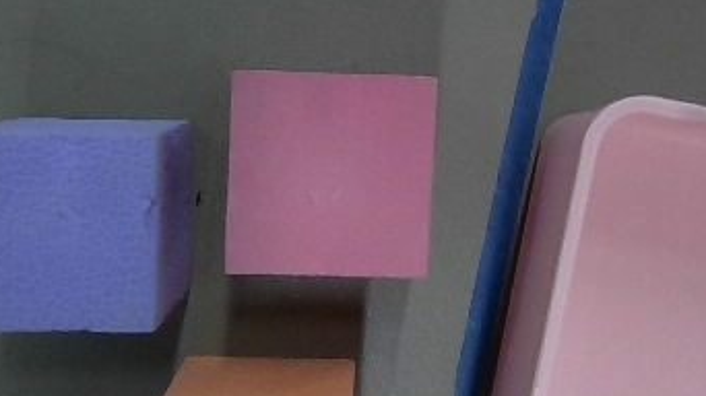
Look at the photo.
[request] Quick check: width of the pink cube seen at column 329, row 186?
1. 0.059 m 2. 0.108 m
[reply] 1. 0.059 m
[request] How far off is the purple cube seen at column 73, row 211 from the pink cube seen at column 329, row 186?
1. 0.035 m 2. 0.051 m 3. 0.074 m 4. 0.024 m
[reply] 3. 0.074 m
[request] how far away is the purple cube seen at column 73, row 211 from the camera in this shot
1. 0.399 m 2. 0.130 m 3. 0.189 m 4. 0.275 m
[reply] 4. 0.275 m
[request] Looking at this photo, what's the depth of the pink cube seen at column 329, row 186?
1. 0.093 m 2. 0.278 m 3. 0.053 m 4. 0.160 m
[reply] 2. 0.278 m
